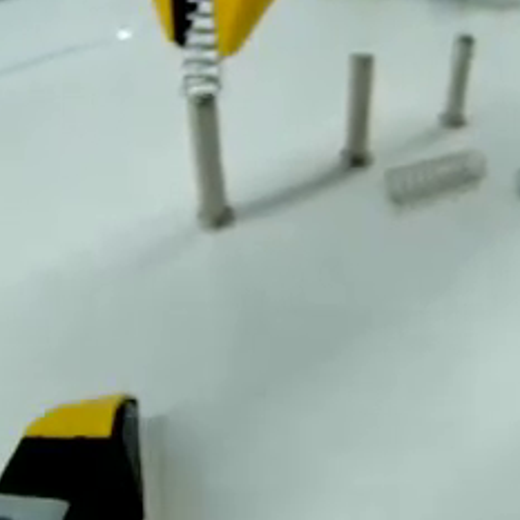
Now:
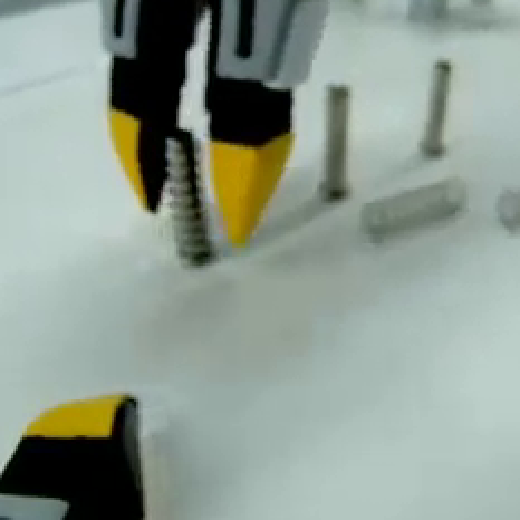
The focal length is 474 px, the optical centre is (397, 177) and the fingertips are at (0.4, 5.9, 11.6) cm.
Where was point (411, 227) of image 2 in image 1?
[431, 195]
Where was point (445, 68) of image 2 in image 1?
[468, 41]
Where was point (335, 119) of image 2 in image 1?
[360, 85]
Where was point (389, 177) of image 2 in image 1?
[410, 145]
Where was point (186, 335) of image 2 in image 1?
[198, 315]
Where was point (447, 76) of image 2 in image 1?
[470, 50]
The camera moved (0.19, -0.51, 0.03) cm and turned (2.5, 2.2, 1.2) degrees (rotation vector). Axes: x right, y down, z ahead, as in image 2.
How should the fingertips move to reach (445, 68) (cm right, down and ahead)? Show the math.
Match in image 1: (468, 41)
Lens distortion: small
Without the rotation = (468, 41) rotated by (-2.5, -2.2, -1.2) degrees = (446, 62)
Disparity in y = 62 - 68 = -6 px, too small to triangulate
Depth ≈ 27.5 cm
Right of the camera ≈ 2.8 cm
Down from the camera ≈ -6.5 cm
Offset = (right, down, depth) - fingertips = (2.8, -6.5, 27.5) - (0.4, 5.9, 11.6) = (2.4, -12.4, 15.9) cm
Between the fingers? no
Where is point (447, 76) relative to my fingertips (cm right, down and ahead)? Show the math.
Match in image 1: (470, 50)
Lens distortion: small
Without the rotation = (470, 50) rotated by (-2.5, -2.2, -1.2) degrees = (448, 71)
Disparity in y = 71 - 76 = -5 px, too small to triangulate
Depth ≈ 27.7 cm
Right of the camera = (x - centre x) · depth / focal length = (447 - 397) · 27.7 / 474 = 2.9 cm
Down from the camera = (y - centre y) · depth / focal length = (76 - 177) · 27.7 / 474 = -5.9 cm
Offset = (right, down, depth) - fingertips = (2.9, -5.9, 27.7) - (0.4, 5.9, 11.6) = (2.5, -11.8, 16.1) cm
Between the fingers? no
